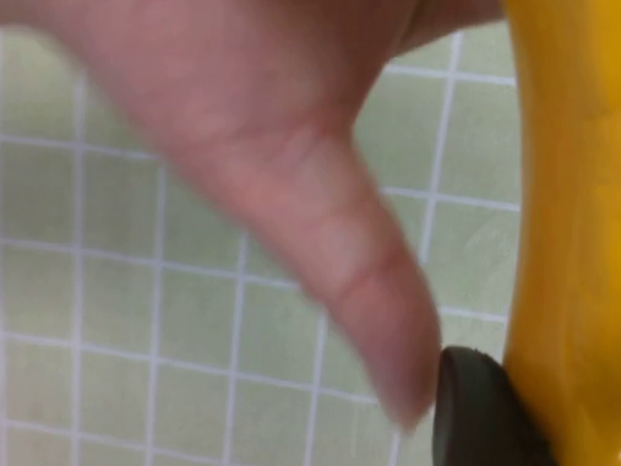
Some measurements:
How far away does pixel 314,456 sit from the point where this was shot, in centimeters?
The camera is 34.9 centimeters from pixel 314,456.

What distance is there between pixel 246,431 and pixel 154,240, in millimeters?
That's roughly 101 millimeters.

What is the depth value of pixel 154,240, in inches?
Maybe 13.5 inches.

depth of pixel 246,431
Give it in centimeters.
Estimated at 35.5 centimeters.

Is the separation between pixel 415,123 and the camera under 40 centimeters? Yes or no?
Yes

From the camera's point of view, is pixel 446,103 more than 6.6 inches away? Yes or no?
Yes

